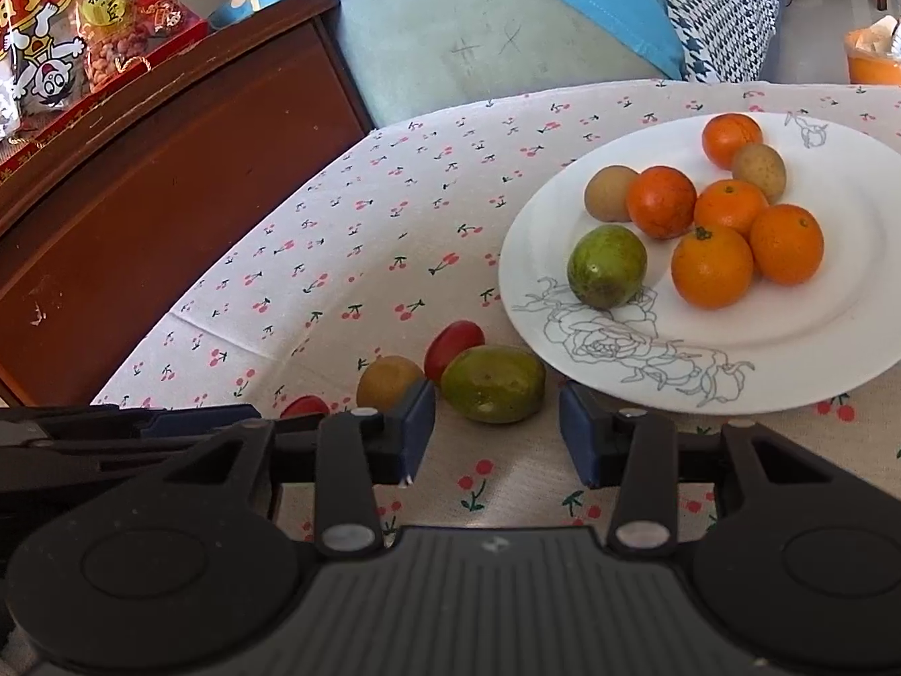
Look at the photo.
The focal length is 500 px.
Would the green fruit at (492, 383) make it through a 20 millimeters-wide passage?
nope
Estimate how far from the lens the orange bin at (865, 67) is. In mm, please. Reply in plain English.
The depth is 509 millimeters.
